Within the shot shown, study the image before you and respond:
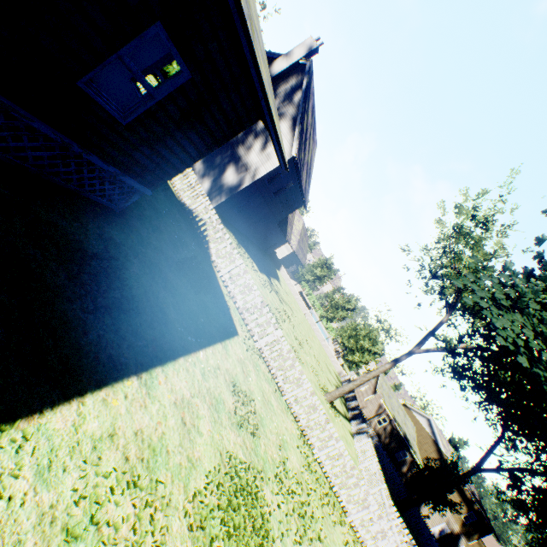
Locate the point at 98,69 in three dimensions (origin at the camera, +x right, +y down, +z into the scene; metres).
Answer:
(-2.70, -3.15, 4.23)

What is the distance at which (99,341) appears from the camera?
457 centimetres

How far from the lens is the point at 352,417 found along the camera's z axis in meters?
24.6

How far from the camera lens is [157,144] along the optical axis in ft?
19.9

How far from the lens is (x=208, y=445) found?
18.5ft

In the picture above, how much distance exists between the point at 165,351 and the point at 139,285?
5.63 ft

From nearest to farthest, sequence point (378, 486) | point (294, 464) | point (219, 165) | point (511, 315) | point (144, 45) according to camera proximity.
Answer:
point (144, 45) → point (294, 464) → point (511, 315) → point (378, 486) → point (219, 165)

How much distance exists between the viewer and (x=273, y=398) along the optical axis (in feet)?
34.0

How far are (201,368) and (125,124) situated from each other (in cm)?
564

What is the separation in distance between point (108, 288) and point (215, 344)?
12.6 feet

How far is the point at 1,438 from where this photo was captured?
279cm

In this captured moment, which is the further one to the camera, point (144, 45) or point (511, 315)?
point (511, 315)

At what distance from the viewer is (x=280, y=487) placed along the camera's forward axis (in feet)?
24.0

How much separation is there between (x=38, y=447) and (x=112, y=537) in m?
1.38

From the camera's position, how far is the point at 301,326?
95.8 ft

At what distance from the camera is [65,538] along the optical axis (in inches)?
112

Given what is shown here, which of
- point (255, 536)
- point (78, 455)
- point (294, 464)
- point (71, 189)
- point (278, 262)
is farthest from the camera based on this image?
point (278, 262)

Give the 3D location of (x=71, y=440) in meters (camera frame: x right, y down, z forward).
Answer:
(-2.50, 2.07, 3.38)

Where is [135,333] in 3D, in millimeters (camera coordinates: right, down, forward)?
(-2752, 1201, 5453)

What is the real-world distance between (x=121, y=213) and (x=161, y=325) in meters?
3.47

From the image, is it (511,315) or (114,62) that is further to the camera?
(511,315)

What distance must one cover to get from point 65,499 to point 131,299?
3.56 m

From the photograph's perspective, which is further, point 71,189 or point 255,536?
point 71,189
